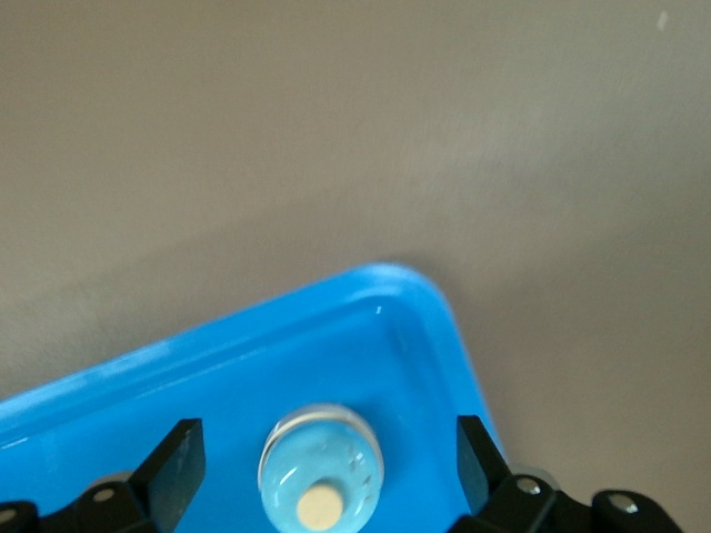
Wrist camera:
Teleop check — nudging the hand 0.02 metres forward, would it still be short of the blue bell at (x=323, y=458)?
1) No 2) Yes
2

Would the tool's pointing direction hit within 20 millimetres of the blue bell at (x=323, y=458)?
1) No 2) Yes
1

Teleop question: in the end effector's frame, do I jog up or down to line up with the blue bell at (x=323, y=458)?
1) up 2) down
2

